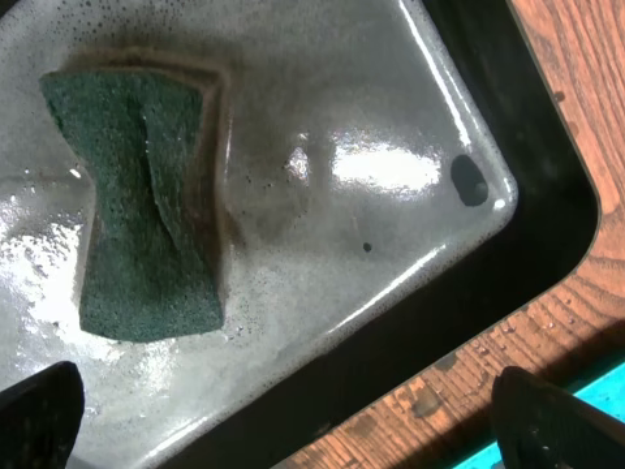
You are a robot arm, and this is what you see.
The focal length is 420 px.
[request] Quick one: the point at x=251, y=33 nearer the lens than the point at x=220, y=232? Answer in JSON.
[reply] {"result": true}
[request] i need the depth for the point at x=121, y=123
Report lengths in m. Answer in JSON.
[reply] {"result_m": 0.120}
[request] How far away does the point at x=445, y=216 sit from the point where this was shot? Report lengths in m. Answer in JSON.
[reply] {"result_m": 0.178}
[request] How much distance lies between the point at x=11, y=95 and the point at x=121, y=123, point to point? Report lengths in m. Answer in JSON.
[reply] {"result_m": 0.050}
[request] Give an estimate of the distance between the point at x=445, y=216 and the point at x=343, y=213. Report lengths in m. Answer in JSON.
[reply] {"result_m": 0.044}
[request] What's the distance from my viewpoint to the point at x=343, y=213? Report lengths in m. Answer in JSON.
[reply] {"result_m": 0.170}
